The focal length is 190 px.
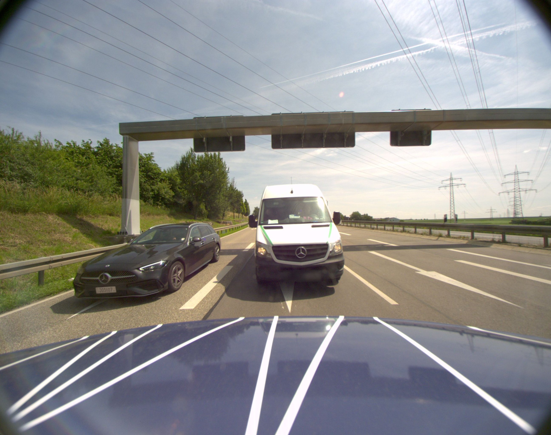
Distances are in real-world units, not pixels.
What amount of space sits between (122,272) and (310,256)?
3608 millimetres

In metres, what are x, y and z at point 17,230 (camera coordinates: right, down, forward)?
(-9.32, 0.41, 6.96)

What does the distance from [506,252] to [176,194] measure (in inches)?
974

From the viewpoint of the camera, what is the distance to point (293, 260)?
143 inches

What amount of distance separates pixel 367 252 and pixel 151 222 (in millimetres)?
14995

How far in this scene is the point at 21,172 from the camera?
352 inches

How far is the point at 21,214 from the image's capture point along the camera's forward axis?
776 cm

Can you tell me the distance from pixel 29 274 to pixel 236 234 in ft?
54.5

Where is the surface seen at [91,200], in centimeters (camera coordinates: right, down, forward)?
(-1039, -108, 1086)

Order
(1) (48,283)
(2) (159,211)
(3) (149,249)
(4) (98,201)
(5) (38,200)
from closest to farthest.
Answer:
(3) (149,249)
(1) (48,283)
(5) (38,200)
(4) (98,201)
(2) (159,211)

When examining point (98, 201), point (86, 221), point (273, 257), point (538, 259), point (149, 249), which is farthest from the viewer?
point (98, 201)

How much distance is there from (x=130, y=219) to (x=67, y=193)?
3.96 m

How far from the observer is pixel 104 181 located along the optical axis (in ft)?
41.3

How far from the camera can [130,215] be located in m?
10.2

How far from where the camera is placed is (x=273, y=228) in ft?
15.5

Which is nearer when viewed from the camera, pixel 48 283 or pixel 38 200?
pixel 48 283

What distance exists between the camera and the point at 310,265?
3.69 metres

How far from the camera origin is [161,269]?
3868 millimetres

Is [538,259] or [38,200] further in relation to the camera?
[38,200]

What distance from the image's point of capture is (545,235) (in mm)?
6853

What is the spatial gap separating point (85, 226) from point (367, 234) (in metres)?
18.2

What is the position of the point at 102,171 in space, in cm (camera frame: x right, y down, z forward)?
(-1150, -316, 1277)

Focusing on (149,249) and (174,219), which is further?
(174,219)
